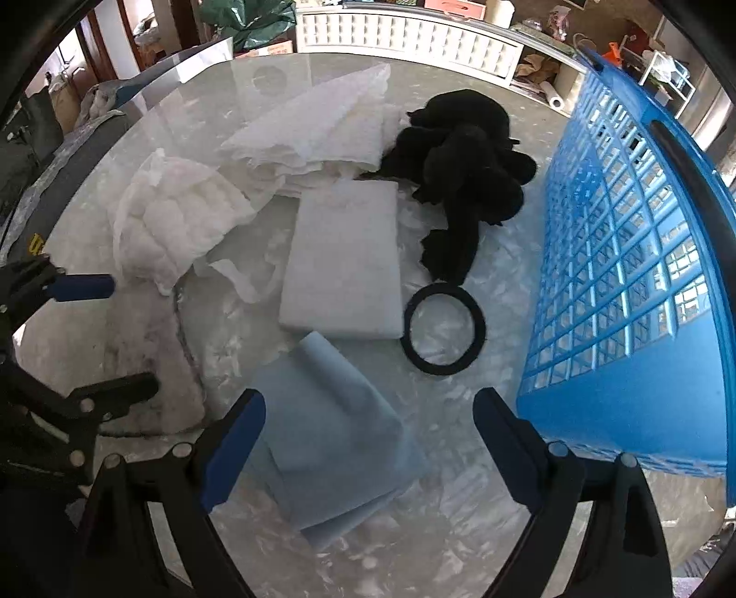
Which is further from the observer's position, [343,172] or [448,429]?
[343,172]

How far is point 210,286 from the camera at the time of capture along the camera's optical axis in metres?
0.174

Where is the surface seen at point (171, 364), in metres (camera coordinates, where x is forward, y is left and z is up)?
(0.147, 0.127, -0.032)

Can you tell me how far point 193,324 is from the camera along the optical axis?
0.540 feet

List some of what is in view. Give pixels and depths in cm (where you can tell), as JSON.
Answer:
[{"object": "black ring", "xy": [443, 328]}, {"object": "folded light blue cloth", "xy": [331, 441], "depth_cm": 13.3}, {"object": "blue lattice basket", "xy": [644, 276]}, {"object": "white foam block", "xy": [345, 258], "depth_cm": 16.8}, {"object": "thin white sheet", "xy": [322, 123], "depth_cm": 17.4}]

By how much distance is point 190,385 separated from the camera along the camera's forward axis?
0.476 ft

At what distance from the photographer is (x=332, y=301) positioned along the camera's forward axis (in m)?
0.160

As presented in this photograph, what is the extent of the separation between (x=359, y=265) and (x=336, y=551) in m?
0.175

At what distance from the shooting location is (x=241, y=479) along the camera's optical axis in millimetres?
133

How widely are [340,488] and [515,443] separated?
0.093 meters

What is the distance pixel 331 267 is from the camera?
6.54 inches

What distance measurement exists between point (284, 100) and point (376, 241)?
0.837ft

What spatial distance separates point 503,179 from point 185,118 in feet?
1.323

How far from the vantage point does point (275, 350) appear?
0.529 ft

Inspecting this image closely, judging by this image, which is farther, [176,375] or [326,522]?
[176,375]

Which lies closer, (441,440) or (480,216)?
(441,440)

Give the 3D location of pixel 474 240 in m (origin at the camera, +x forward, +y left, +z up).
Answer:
(0.172, -0.069, 0.048)

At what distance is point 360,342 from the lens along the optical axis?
16.4 cm
